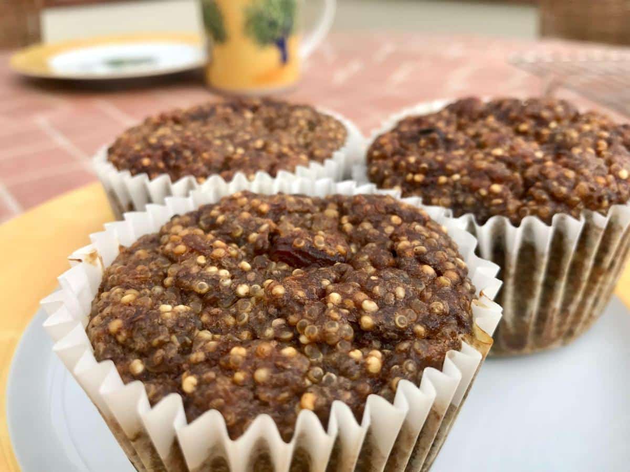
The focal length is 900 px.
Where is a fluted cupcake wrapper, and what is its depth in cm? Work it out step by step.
Pixel: (166, 186)
Edges: (105, 191), (364, 153)
Apparent size = √((364 − 105)² + (191 − 153)²) = 262 px
Real size ≈ 6.2 cm
Distance = focal length × real size / apparent size = 900 × 6.2 / 262 = 21.3 cm
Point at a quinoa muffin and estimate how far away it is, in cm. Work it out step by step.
Pixel: (282, 305)
Edges: (87, 327), (474, 289)
Apparent size = √((474 − 87)² + (327 − 289)²) = 389 px
Real size ≈ 7.4 cm
Distance = focal length × real size / apparent size = 900 × 7.4 / 389 = 17.1 cm
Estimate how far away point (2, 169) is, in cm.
25.4
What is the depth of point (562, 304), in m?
0.202
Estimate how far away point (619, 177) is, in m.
0.196
